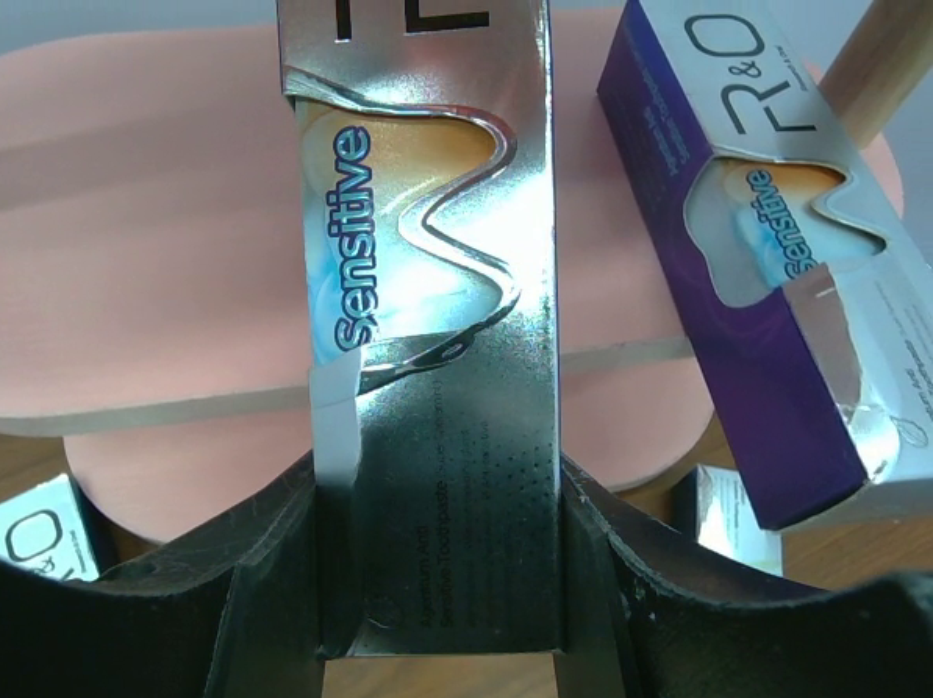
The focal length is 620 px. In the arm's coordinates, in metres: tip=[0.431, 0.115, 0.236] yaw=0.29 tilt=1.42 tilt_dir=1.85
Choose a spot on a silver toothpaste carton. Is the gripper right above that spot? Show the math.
Silver toothpaste carton: at (421, 102)
Spot straight below the gripper: (439, 458)
Error right in the picture ≈ -0.005 m
Error up in the picture ≈ 0.039 m
Picture right, in the arm's axes = (cos(yaw), sin(yaw)) = (cos(0.29), sin(0.29)) = (0.958, 0.286)
Picture up, in the arm's axes = (-sin(yaw), cos(yaw)) = (-0.286, 0.958)
Move = error right · picture right + error up · picture up = -0.005 · (0.958, 0.286) + 0.039 · (-0.286, 0.958) = (-0.016, 0.036) m
New position = tip + move = (0.431, 0.115) + (-0.016, 0.036) = (0.415, 0.151) m
Length of the move = √((-0.016)² + 0.036²) = 0.039 m
Lined up (within 0.02 m)? 0.039 ≥ 0.02, so no
